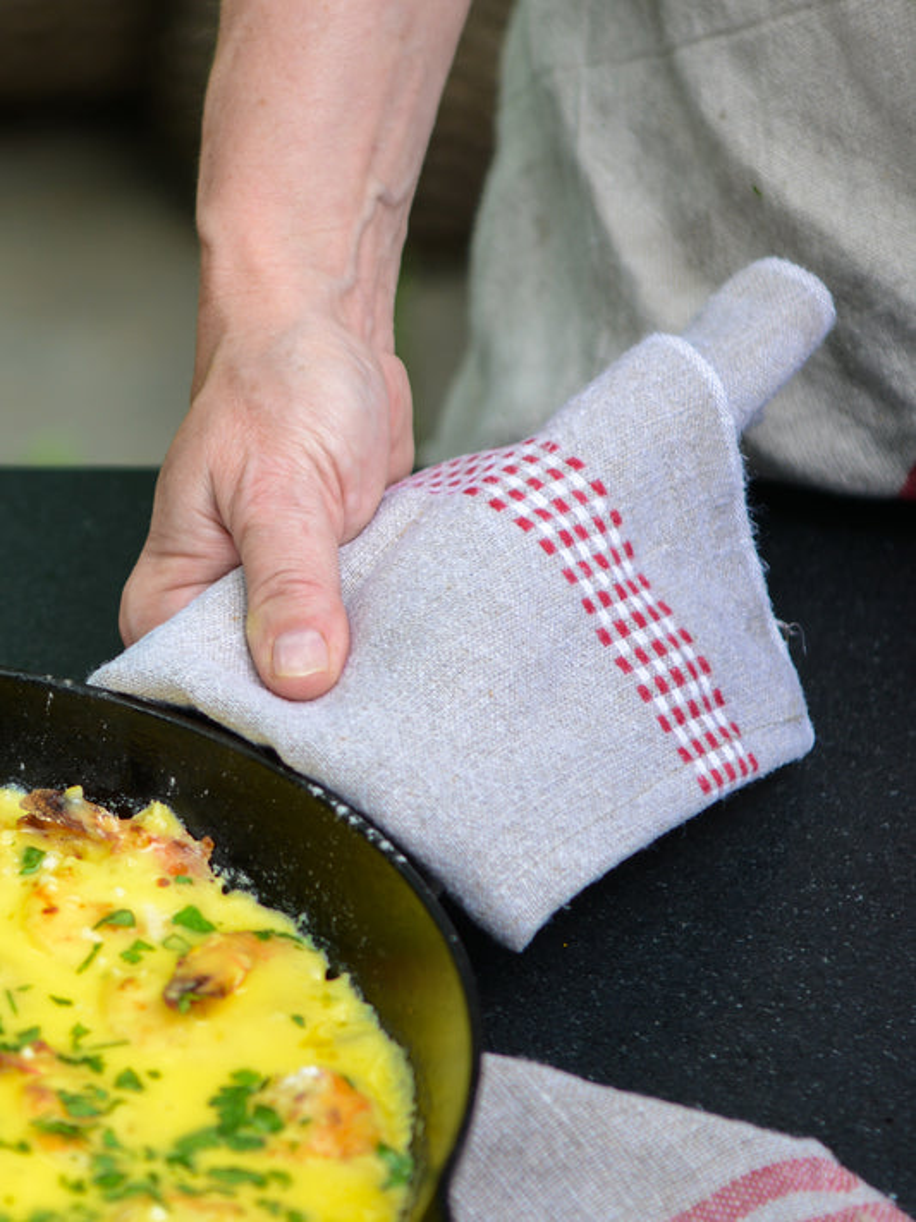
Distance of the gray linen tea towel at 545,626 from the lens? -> 24.7 in
